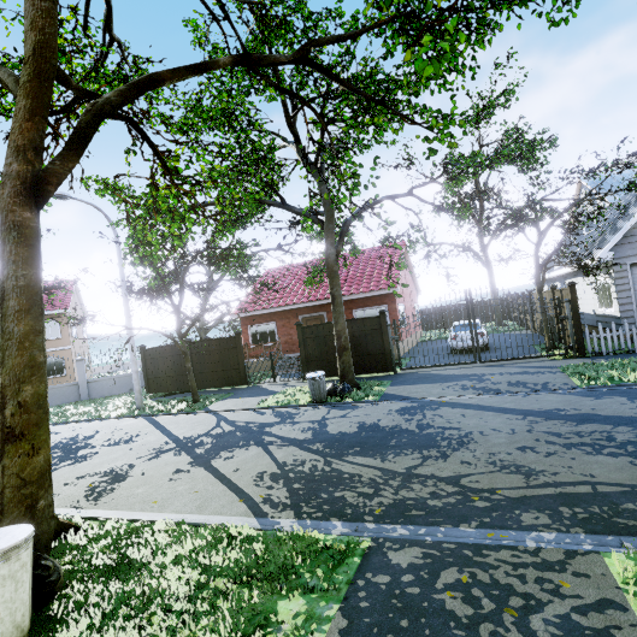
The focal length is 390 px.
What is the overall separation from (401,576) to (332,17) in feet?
48.9

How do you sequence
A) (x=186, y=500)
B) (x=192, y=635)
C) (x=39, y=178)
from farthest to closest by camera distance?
1. (x=186, y=500)
2. (x=39, y=178)
3. (x=192, y=635)

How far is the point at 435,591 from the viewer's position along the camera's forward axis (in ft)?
11.4

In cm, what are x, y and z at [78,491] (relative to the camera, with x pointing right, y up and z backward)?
(-470, -342, -767)

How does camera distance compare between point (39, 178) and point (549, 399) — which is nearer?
point (39, 178)

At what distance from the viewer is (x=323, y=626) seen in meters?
3.24

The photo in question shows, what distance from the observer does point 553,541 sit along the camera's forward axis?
4.02m

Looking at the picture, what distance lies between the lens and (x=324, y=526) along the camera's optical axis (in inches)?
197

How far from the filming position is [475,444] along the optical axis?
6.98 metres

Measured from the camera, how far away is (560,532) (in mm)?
4147

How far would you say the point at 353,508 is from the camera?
5.34 metres

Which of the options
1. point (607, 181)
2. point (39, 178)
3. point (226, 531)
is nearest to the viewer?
point (226, 531)

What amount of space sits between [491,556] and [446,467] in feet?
7.65

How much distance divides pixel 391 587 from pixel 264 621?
1.20 meters

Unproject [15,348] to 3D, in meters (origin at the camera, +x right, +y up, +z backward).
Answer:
(-4.00, -0.40, -5.17)

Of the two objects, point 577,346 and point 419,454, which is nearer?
point 419,454

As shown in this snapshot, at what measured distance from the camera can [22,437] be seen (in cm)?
515

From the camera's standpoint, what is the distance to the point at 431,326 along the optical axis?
37.3 meters

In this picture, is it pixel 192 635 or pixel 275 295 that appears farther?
pixel 275 295

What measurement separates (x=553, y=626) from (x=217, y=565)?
3343 millimetres

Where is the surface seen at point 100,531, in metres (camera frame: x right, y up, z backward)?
(-3.17, -3.12, -5.69)

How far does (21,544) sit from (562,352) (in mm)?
15839

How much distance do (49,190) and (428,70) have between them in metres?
5.24
